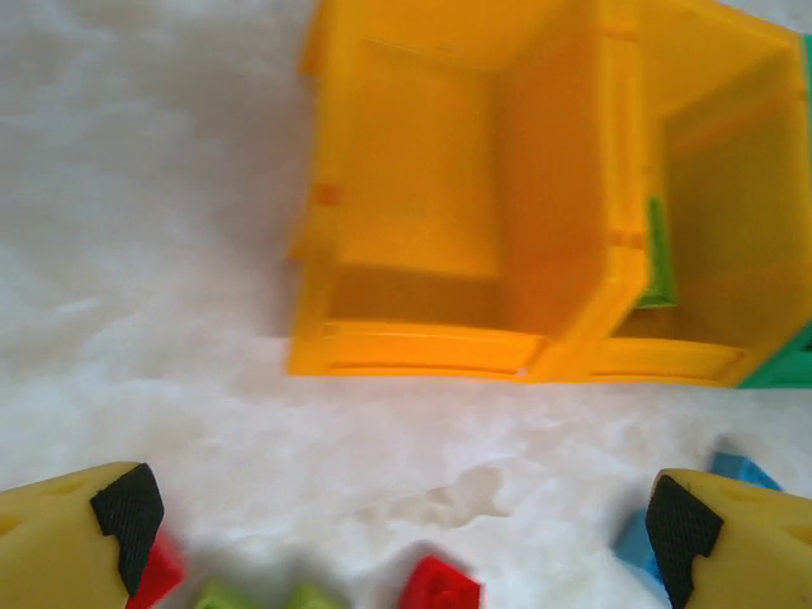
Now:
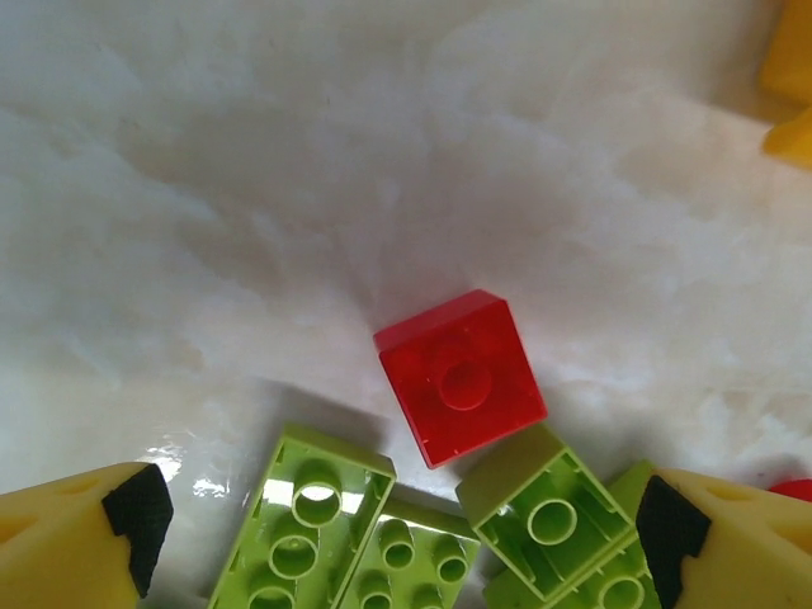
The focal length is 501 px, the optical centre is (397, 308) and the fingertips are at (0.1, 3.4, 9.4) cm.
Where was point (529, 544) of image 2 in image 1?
out of view
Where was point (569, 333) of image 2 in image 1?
[225, 505]
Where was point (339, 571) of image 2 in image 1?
out of view
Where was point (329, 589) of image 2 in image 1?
out of view
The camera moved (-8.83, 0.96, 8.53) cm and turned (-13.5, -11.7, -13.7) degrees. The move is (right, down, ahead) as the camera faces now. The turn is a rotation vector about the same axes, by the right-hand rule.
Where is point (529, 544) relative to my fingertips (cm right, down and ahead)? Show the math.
Same point in image 1: out of view, so can't triangulate
Depth by eye ~ 13.8 cm
Right of the camera = (x - centre x) * depth / focal length = (529 - 397) * 13.8 / 501 = 3.6 cm
Down from the camera = (y - centre y) * depth / focal length = (544 - 308) * 13.8 / 501 = 6.5 cm
From the fingertips = (right, down, depth) - fingertips = (3.6, 6.5, 13.8) - (0.1, 3.4, 9.4) = (3.5, 3.1, 4.4) cm
Between the fingers? no
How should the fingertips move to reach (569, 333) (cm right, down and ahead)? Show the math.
Same point in image 1: (225, 505)
Lens distortion: small
Corrected for the turn = (225, 505) rotated by (13.5, 11.7, 13.7) degrees = (315, 343)
Disparity in x = 315 - 569 = -254 px
Pixels from centre = 315 - 397 = -82 px
Depth = (focal length * move right - pixels from centre * move ahead) / disparity = (501 * (-8.83) - (-82) * 8.53) / (-254) = (-4423.83 - (-699.46)) / (-254) = -3724.37 / (-254) = 14.7 cm
Right of the camera = (x - centre x) * depth / focal length = (569 - 397) * 14.7 / 501 = 5.0 cm
Down from the camera = (y - centre y) * depth / focal length = (333 - 308) * 14.7 / 501 = 0.7 cm
From the fingertips = (right, down, depth) - fingertips = (5.0, 0.7, 14.7) - (0.1, 3.4, 9.4) = (4.9, -2.7, 5.3) cm
Between the fingers? no
